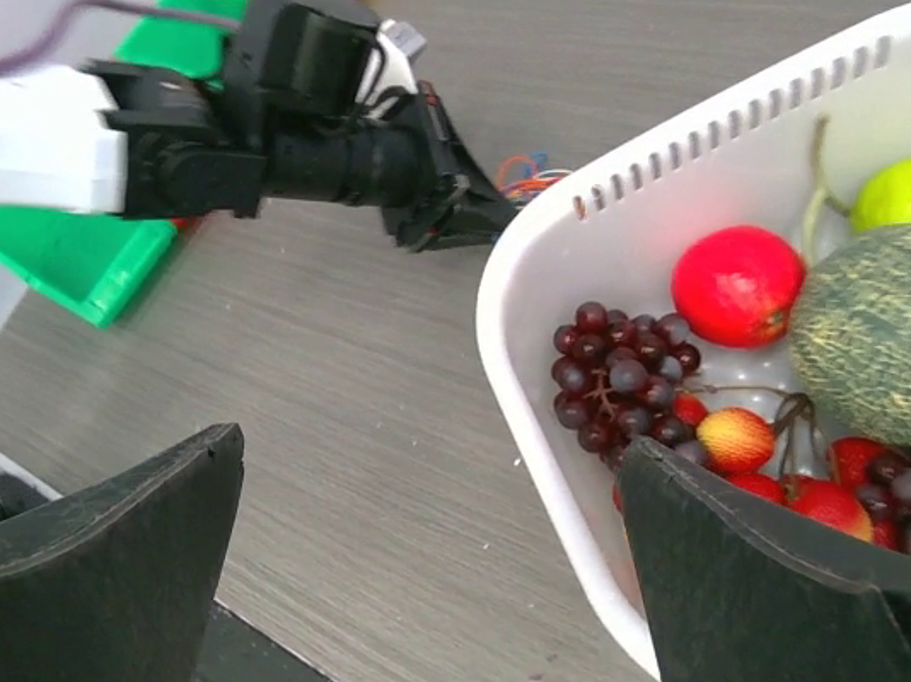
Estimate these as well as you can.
Prompt: Which side of the melon needs a block so the red apple can't slide sideways into it, right or left, from the camera's view?
A) right B) left
Response: B

Prompt: From the viewpoint of someone standing in front of the camera but facing toward the lens, on which side, right or left, does the melon sit relative to the red apple?
A) left B) right
Response: A

